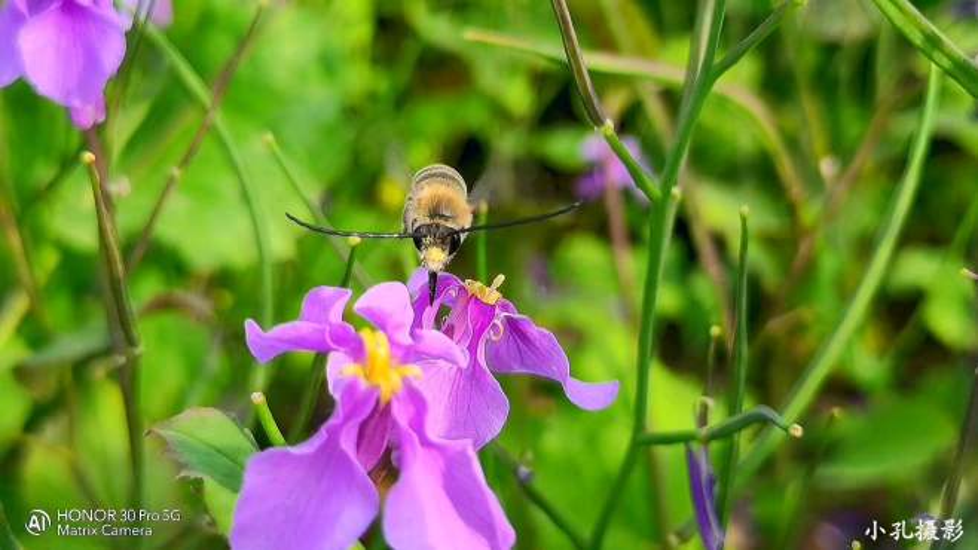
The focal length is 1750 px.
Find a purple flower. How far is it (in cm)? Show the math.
Position in the image: (489, 357)
Edges: (407, 286), (596, 409)
Span in pixels = sqrt((596 - 407)^2 + (409 - 286)^2) = 225 px
Physical span: about 2.0 cm
Distance = focal length * physical span / span in pixels = 1750 * 2.0 / 225 = 15.6 cm
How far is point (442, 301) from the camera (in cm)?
15.8
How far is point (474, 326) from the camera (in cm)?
15.5
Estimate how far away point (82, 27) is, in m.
0.16
